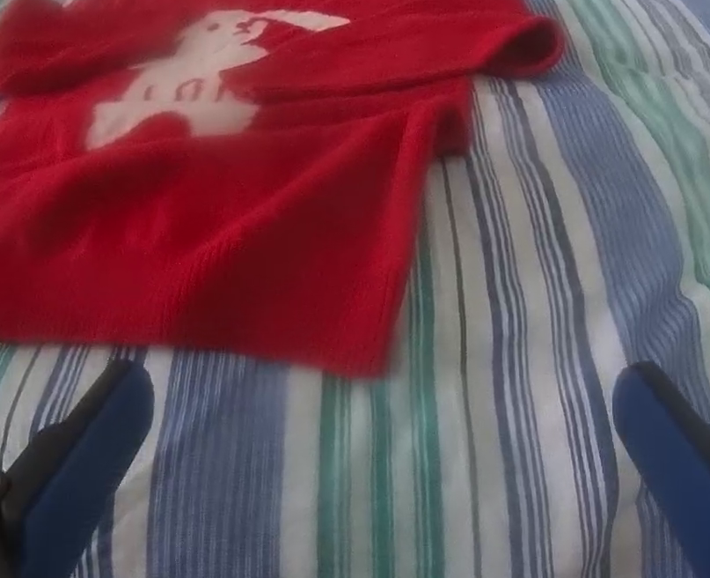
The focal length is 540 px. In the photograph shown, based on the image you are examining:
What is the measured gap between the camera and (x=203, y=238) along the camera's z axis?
0.26 m

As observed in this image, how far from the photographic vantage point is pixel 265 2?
41.5 centimetres

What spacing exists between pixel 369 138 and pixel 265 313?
10.2cm

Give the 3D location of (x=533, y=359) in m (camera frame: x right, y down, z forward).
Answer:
(0.078, 0.032, 0.229)

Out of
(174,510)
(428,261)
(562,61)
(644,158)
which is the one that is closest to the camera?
(174,510)

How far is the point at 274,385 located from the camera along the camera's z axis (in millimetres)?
229

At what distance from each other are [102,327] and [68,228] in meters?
0.07

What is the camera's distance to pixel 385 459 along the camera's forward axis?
0.21m

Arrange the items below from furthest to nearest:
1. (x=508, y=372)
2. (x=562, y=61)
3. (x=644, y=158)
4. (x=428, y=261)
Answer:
(x=562, y=61) → (x=644, y=158) → (x=428, y=261) → (x=508, y=372)

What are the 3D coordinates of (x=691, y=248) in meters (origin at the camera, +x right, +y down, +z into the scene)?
(0.180, -0.016, 0.251)

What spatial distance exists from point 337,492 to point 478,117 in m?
0.23

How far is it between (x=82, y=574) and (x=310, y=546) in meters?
0.10

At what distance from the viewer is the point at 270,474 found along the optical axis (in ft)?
0.68

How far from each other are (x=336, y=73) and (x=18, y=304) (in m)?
0.24

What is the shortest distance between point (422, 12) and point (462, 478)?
1.110 ft

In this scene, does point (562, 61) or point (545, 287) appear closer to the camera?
point (545, 287)

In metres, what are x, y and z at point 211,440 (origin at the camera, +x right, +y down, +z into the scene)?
(-0.059, 0.064, 0.213)

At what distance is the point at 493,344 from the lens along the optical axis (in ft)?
0.77

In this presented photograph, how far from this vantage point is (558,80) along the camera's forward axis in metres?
0.34

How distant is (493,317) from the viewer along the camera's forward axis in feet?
0.79

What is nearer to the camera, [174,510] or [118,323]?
[174,510]

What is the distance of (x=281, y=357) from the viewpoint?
0.767 feet

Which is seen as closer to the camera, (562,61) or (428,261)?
(428,261)
